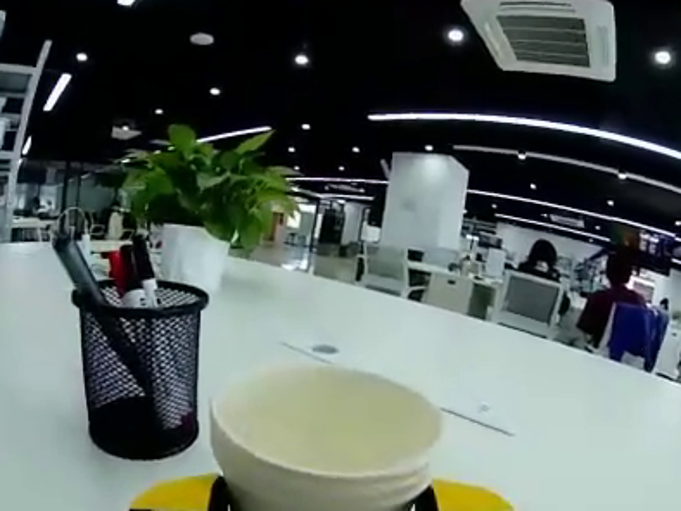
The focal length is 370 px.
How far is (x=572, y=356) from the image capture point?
2.105ft

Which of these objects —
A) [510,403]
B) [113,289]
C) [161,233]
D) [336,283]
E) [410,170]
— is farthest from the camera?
[410,170]

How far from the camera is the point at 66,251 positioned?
0.482 feet

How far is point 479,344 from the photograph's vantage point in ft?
2.039

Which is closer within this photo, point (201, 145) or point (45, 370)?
point (45, 370)

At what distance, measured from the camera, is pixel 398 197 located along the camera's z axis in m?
5.691

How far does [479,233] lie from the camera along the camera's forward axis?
18.950 feet

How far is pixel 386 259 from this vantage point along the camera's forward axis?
133.20 inches

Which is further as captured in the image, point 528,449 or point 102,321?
point 528,449

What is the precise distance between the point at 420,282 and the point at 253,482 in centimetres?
335.0

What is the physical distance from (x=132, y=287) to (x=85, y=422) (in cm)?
10.4

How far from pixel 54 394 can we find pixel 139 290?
0.129 metres

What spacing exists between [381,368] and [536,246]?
98.03 inches

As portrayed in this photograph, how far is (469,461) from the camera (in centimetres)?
23.2

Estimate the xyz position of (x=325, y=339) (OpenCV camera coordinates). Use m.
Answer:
(-0.020, 0.116, 0.498)

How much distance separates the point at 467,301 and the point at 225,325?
2.842 metres

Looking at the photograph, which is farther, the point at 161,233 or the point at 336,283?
the point at 336,283

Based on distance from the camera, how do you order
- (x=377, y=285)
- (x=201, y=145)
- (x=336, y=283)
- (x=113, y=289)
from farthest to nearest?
(x=377, y=285) → (x=336, y=283) → (x=201, y=145) → (x=113, y=289)

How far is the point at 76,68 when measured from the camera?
316.7cm

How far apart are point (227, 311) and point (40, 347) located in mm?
313

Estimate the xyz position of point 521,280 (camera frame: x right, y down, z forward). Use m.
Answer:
(1.252, 0.130, 2.310)

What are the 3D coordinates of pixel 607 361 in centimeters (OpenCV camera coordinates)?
(62.0, 20.8, 64.6)

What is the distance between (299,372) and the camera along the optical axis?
0.113 m
